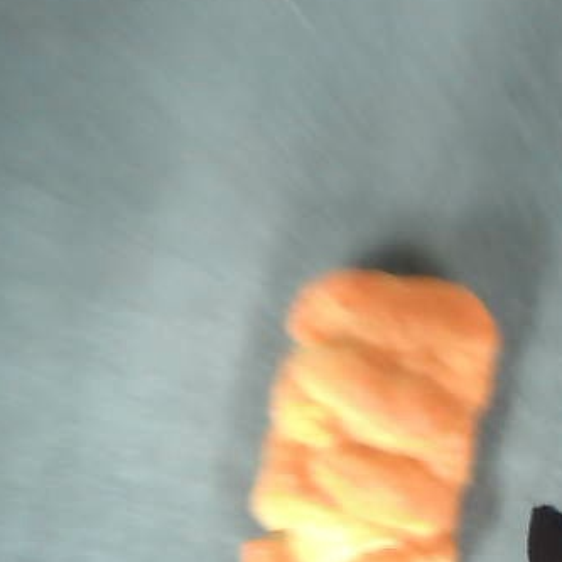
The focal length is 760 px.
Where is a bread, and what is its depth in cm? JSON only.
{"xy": [373, 461], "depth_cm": 20.7}
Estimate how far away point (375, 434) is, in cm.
20.7
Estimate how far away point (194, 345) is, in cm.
26.1
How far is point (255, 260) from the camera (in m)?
0.254
